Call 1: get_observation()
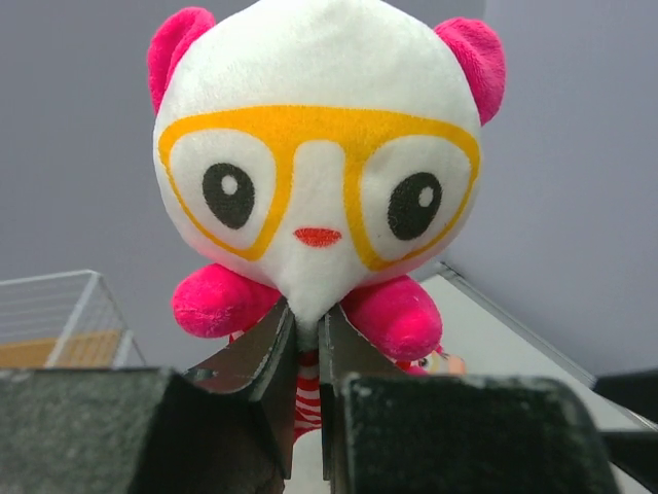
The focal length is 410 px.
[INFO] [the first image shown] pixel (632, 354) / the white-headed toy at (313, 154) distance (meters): 0.879
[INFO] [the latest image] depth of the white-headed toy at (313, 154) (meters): 0.105
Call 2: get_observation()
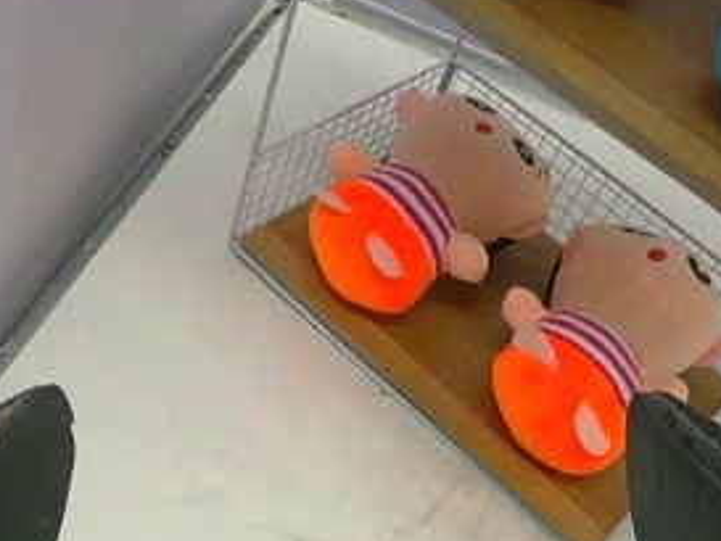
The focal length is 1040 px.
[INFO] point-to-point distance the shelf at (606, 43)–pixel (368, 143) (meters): 0.323
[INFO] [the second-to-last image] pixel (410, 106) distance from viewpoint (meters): 0.106
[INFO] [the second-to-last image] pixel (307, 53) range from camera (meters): 0.102
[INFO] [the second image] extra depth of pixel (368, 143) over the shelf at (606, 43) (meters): 0.305
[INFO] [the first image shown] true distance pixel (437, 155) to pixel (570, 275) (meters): 0.825
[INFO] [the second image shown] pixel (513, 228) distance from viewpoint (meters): 0.652
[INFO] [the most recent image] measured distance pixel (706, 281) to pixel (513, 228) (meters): 0.121
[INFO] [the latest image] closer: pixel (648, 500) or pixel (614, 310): pixel (648, 500)
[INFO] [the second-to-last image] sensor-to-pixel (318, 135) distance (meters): 0.104
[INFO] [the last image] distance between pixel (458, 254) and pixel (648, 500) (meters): 0.482
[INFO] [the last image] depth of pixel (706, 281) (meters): 0.614
